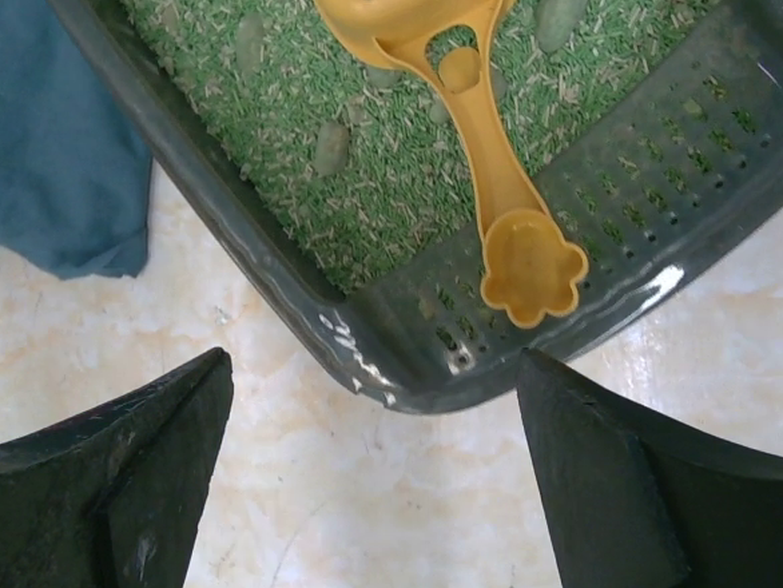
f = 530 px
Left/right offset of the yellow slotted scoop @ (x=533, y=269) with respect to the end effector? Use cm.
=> Just about 5.9 centimeters right.
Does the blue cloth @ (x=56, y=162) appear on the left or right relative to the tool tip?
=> It's left for the blue cloth @ (x=56, y=162).
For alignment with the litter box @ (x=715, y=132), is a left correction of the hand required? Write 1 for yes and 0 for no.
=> 0
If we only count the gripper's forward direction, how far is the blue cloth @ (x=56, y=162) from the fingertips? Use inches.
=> Approx. 7.1 inches.
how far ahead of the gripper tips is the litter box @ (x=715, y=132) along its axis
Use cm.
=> The litter box @ (x=715, y=132) is 8.8 centimeters ahead.
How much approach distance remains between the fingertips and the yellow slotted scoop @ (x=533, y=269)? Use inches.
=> 2.1 inches more.
